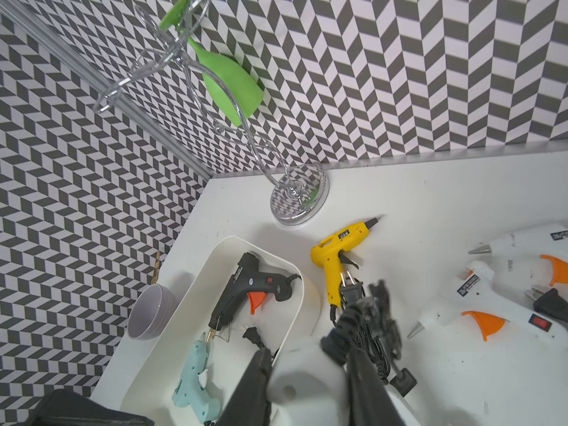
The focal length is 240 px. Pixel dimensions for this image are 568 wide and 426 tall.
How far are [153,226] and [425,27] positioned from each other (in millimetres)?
779

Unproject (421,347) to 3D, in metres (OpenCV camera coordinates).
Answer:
(0.170, 0.156, 0.286)

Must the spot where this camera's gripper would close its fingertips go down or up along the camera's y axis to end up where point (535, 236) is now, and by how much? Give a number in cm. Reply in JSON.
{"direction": "up", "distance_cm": 2.9}

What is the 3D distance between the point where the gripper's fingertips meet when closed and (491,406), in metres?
0.28

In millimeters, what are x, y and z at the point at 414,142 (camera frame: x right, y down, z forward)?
(235, -117, 425)

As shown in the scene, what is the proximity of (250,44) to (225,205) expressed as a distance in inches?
15.36

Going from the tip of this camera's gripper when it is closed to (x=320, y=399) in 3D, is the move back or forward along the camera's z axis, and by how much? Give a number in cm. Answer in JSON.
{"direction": "back", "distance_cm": 1.9}

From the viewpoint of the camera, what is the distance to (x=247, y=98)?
426mm

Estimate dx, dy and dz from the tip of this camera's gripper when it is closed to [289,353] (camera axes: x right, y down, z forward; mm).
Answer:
(-6, -7, -10)

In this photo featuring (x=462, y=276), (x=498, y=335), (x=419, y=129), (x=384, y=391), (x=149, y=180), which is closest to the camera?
(x=384, y=391)

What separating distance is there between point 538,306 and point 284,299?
322 millimetres

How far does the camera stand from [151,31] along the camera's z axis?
0.45 meters

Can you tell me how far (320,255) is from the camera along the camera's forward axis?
1.309 ft

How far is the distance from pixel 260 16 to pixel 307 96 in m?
0.13

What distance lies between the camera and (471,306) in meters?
0.27

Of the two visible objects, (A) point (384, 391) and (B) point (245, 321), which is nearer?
(A) point (384, 391)

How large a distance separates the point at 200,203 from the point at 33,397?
570 millimetres

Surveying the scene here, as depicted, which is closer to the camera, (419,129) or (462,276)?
(462,276)

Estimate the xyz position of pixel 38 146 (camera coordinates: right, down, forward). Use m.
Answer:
(-0.549, -0.138, 0.552)

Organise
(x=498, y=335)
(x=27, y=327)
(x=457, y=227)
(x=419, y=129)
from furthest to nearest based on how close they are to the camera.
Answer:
(x=27, y=327) → (x=419, y=129) → (x=457, y=227) → (x=498, y=335)

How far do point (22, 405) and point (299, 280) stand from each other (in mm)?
698

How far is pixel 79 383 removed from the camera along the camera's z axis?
0.62 m

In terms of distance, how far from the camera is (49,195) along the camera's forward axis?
569 millimetres

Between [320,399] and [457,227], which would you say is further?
[457,227]

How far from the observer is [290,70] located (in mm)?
410

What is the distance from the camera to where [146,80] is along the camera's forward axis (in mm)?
575

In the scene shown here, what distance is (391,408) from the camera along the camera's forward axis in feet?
0.19
